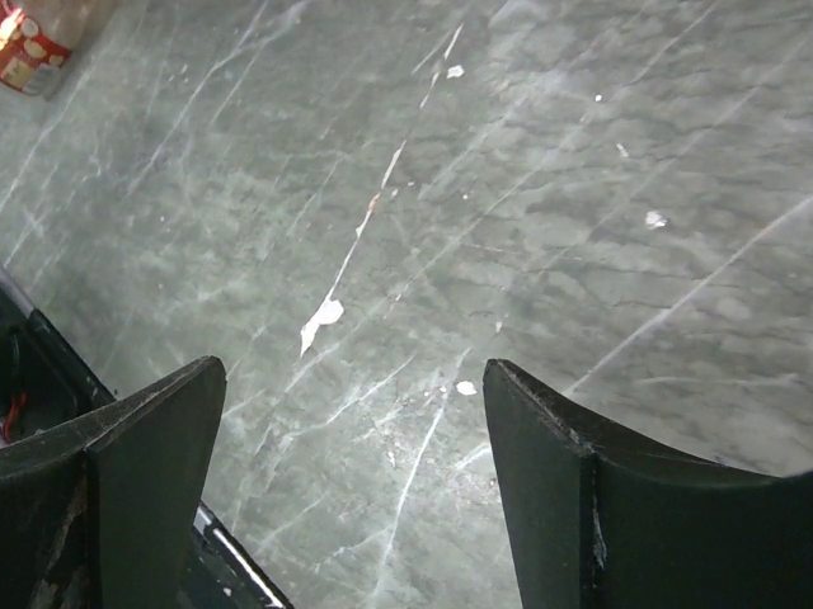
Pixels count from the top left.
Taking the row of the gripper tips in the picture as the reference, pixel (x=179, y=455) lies below it.
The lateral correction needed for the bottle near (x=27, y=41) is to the left.
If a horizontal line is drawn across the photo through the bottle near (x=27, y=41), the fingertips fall below it.
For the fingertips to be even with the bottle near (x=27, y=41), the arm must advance 34.3 cm.
